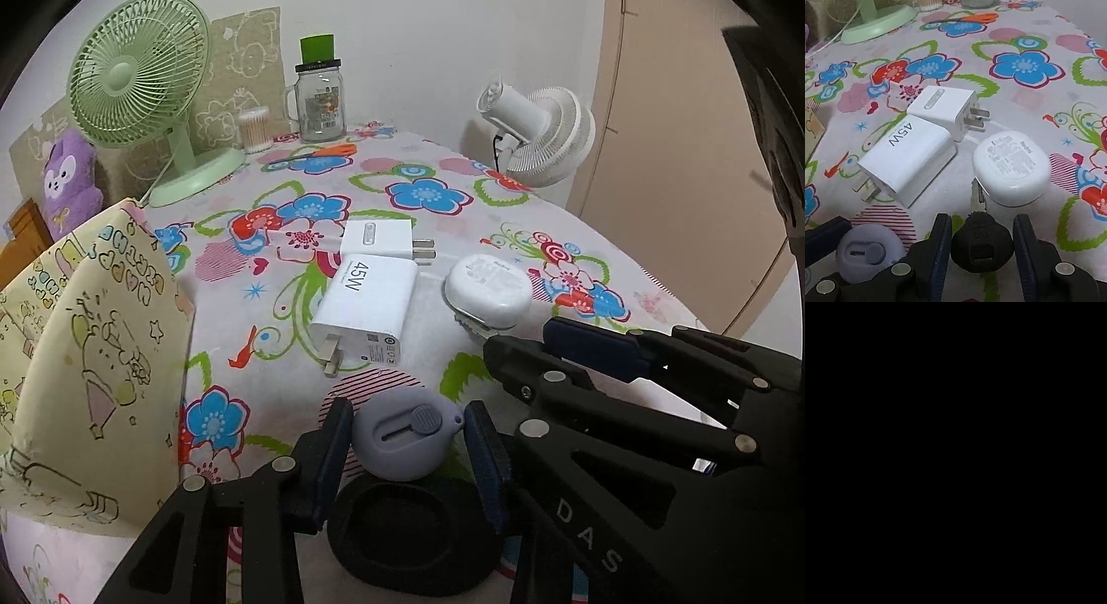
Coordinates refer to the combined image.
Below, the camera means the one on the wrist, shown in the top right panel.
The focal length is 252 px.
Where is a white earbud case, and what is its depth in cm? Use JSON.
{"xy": [1011, 166], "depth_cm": 15.0}
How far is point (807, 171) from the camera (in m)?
0.196
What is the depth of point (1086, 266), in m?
0.123
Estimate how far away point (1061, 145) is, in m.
0.183
